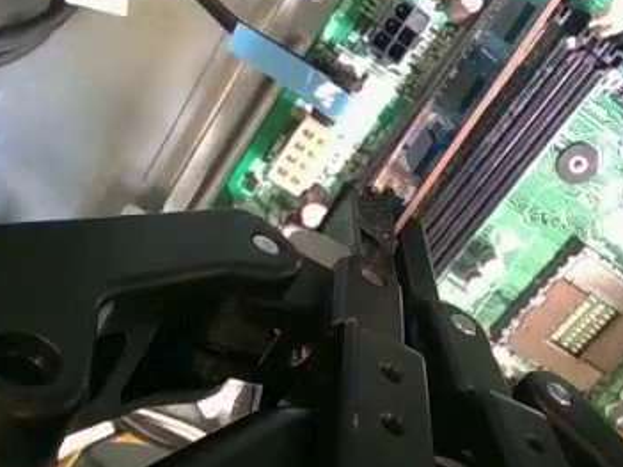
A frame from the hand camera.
farthest of the surface at (382, 297) and the surface at (449, 107) ... the surface at (449, 107)
the surface at (377, 208) minus the surface at (352, 372) depth ... 6.8 centimetres
more distant: the surface at (32, 66) or the surface at (291, 68) ... the surface at (32, 66)
the surface at (444, 354) depth ... 11.6 centimetres
Euclidean the surface at (449, 107)–the surface at (32, 66) ... 12.3 centimetres
